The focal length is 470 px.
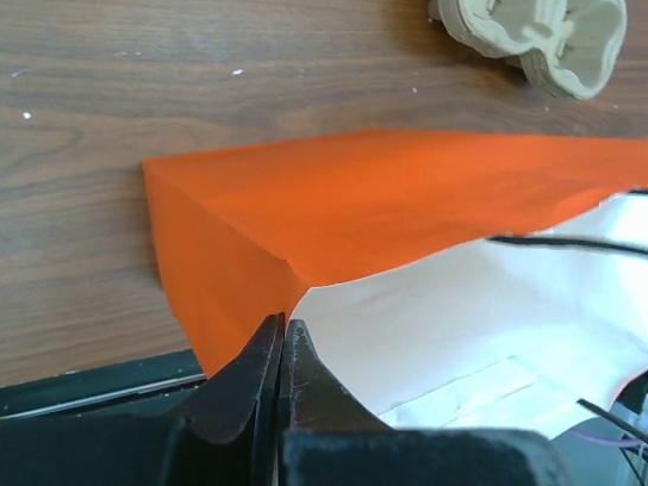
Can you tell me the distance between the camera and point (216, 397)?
8.0cm

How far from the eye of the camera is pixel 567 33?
48.2 centimetres

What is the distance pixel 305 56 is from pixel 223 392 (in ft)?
1.151

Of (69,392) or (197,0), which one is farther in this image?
(69,392)

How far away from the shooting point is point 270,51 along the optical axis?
37.0cm

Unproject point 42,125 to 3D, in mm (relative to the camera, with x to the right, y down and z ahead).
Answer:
(-192, -80, 308)

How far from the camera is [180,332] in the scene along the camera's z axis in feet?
1.285

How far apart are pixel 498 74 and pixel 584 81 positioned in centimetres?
8.2

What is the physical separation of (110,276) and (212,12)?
21.5 centimetres

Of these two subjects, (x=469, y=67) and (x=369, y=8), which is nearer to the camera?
(x=369, y=8)

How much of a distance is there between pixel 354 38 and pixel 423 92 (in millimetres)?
90

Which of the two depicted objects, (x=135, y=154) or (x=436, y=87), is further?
(x=436, y=87)

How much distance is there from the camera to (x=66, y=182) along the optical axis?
0.323m

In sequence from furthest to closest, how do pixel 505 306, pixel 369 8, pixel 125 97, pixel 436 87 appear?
pixel 436 87 → pixel 369 8 → pixel 125 97 → pixel 505 306

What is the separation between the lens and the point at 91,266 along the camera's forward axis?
0.345 meters

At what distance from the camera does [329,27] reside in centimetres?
38.7

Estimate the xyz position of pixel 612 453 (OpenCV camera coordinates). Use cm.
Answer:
(49.0, 35.7, 79.2)

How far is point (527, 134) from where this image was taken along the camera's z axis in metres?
0.526

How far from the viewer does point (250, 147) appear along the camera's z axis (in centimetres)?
37.7

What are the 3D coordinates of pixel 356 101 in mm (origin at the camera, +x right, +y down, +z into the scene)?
(29, -126, 417)

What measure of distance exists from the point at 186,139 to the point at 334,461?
0.353 m

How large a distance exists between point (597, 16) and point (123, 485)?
1.868 ft

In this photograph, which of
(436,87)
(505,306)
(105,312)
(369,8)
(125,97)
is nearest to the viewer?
(505,306)
